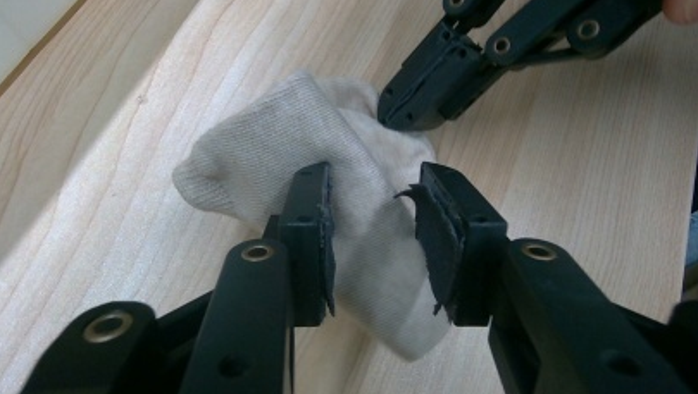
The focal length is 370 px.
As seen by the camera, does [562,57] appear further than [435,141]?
No

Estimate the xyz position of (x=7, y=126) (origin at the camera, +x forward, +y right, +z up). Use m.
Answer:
(0.139, -0.129, 0.027)

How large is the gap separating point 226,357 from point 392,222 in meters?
0.060

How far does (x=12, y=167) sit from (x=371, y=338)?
14.5 cm

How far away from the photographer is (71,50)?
153mm

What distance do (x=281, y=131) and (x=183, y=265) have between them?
0.067 metres

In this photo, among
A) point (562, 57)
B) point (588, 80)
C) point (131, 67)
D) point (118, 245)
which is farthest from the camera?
point (588, 80)

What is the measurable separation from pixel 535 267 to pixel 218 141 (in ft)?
0.267

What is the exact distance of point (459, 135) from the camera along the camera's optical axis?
0.162 meters

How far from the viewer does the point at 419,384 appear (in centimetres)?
12.9

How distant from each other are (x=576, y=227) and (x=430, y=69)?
93 mm

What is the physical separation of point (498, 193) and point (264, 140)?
4.05 inches

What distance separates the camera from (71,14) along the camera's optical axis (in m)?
0.157

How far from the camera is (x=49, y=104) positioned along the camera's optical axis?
144 mm

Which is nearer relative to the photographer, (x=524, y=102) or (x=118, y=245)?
(x=118, y=245)

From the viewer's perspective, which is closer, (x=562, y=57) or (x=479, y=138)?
(x=562, y=57)

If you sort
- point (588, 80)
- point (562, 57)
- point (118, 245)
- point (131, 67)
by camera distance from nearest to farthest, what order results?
point (562, 57) → point (118, 245) → point (131, 67) → point (588, 80)

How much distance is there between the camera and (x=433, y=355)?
13.3cm

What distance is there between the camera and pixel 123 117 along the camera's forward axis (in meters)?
0.146

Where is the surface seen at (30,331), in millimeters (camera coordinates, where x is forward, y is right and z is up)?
(120, -104, -44)

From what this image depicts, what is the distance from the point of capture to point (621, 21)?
9.4 centimetres

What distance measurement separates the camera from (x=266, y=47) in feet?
0.541

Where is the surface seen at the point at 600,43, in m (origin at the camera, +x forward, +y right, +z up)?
(0.097, 0.066, 0.040)
